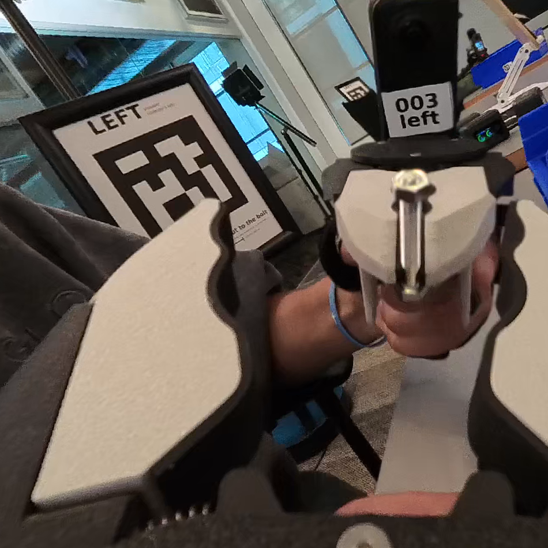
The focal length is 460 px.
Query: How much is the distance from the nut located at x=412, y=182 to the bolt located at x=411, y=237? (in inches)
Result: 0.7
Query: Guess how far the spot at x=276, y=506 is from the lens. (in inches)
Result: 2.4
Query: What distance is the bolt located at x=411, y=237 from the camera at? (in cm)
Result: 12.9
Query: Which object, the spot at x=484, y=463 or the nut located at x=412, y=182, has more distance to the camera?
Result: nut located at x=412, y=182
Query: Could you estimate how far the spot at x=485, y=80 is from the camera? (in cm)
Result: 178.6
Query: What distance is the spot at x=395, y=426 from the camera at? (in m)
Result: 0.332
